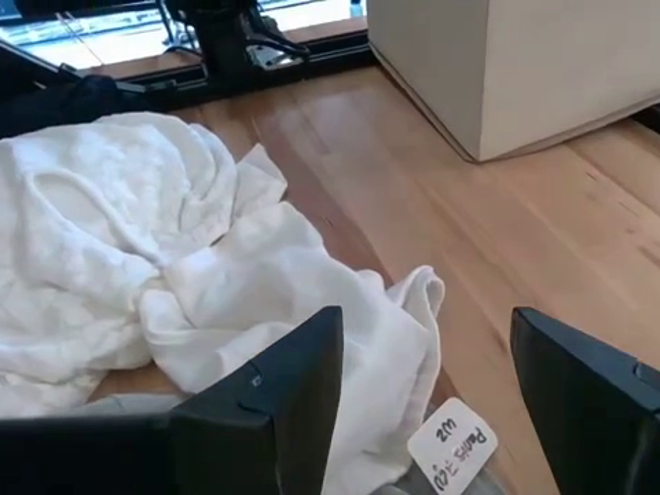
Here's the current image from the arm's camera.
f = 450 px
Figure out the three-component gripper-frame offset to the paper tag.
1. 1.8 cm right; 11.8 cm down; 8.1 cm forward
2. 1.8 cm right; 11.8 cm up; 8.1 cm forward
1.
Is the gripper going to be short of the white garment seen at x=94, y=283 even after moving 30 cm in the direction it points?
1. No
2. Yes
1.
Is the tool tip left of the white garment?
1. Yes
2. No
2.
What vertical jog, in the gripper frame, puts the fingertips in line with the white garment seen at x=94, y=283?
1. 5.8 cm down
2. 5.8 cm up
1.
